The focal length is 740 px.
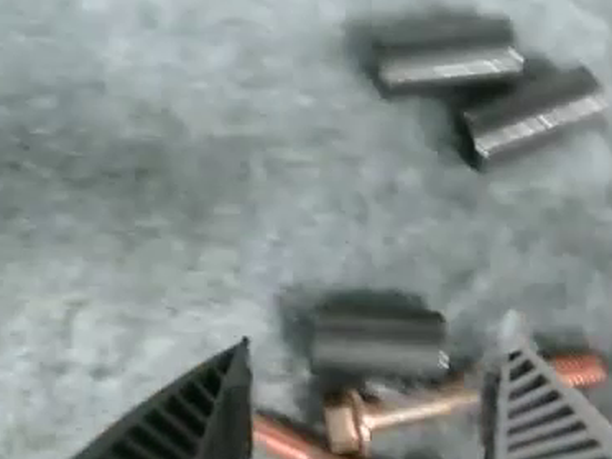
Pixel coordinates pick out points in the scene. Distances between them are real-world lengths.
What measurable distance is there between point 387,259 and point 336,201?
20mm

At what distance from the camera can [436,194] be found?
0.20 m

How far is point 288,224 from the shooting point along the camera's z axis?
0.645ft

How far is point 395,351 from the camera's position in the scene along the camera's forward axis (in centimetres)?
18.4

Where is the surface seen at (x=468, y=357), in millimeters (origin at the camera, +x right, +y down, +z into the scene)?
(43, 34, 196)

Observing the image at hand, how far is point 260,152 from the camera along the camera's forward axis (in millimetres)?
197

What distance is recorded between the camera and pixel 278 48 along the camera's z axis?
19.8 centimetres

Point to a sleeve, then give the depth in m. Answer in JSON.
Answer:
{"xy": [379, 339], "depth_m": 0.184}

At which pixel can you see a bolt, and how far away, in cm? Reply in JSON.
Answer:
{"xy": [425, 407], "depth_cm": 19.2}

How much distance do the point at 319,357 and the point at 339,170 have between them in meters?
0.05

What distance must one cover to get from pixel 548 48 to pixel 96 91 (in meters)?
0.12

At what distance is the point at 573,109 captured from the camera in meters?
0.19

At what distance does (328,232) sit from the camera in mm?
197

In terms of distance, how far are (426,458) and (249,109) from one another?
0.340 feet

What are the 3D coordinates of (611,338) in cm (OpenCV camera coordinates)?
(8.0, 2.9, 19.6)

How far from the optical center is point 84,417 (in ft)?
0.64
